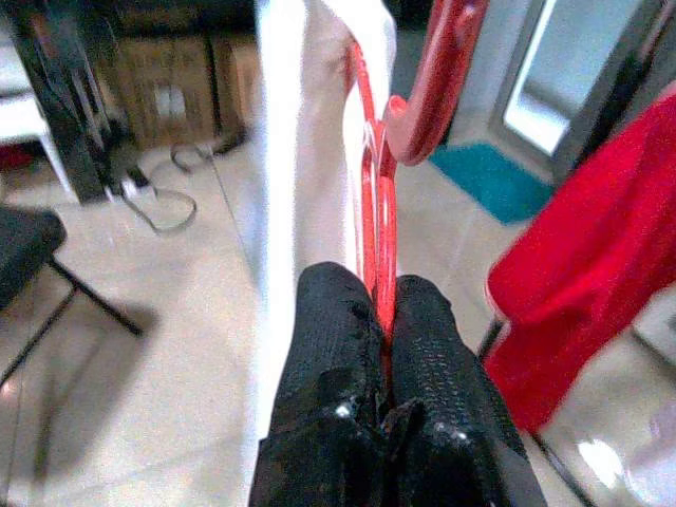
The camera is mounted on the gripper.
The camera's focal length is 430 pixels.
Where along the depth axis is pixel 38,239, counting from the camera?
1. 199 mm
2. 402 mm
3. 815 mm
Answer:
3
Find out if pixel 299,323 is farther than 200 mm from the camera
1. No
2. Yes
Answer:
1
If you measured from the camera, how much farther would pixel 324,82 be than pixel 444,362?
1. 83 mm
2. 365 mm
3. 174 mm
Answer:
1
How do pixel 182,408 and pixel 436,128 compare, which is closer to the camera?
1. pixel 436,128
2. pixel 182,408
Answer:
1
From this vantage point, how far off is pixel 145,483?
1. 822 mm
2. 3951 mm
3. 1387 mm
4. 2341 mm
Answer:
1
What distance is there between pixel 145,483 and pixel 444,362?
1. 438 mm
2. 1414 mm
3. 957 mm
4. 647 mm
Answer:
3
